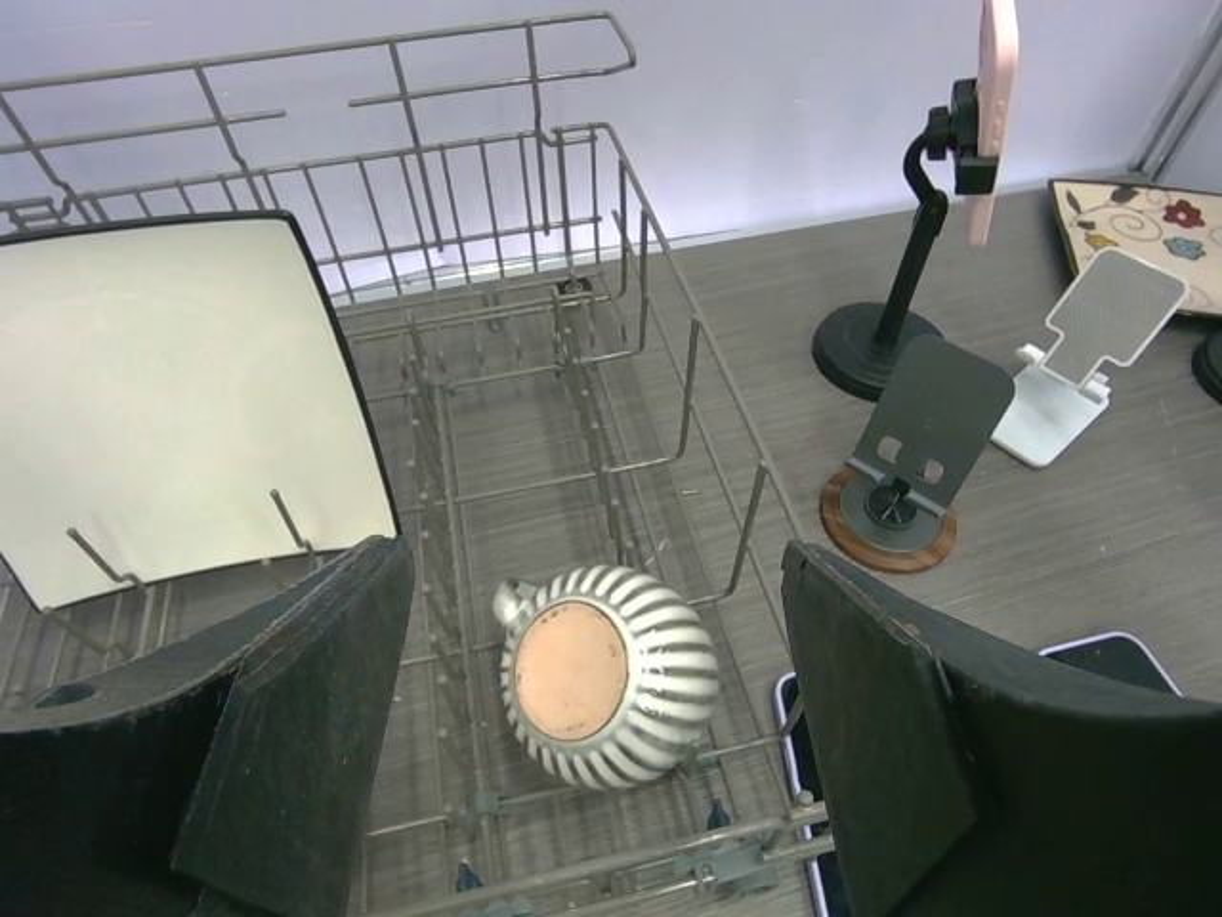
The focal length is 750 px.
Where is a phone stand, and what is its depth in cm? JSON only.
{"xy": [1121, 300], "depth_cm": 52.1}
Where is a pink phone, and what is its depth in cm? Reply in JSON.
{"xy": [1003, 58], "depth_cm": 39.4}
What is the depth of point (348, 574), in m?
0.118
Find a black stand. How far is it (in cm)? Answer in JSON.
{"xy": [860, 342], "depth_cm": 61.5}
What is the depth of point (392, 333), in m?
0.598
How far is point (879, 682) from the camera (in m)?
0.097
